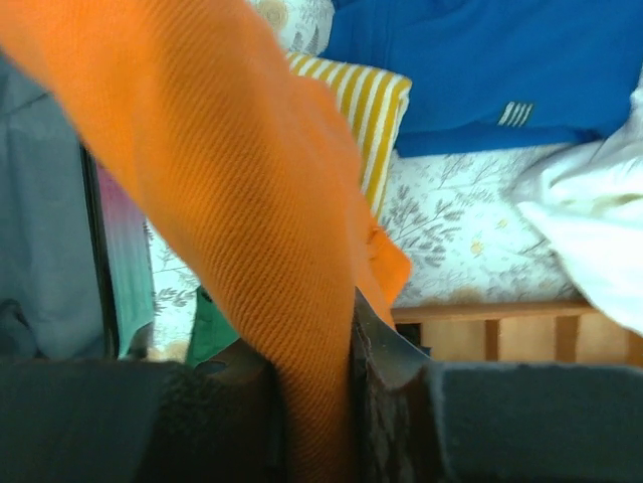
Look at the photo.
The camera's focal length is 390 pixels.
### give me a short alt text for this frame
Gripper holding an orange cloth over a floral surface with scattered fabrics.

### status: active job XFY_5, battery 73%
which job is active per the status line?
XFY_5

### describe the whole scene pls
An orange ribbed cloth hangs across the view, pinched in the dark jaws at the bottom edge. Behind it is a pale floral-patterned surface with a blue fabric, a yellow and white striped cloth, a white cloth and a bit of green. There's grey material on the left and a slatted wooden piece at the lower right.

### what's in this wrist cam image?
A dark gripper is holding a bright orange ribbed cloth above a floral-patterned surface with other fabrics lying around on it.

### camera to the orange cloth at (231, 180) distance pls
About 9.5cm from the camera.

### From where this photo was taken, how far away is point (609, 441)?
It's roughly 3.0cm from the lens.

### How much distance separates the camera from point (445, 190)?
Estimated at 46.5cm.

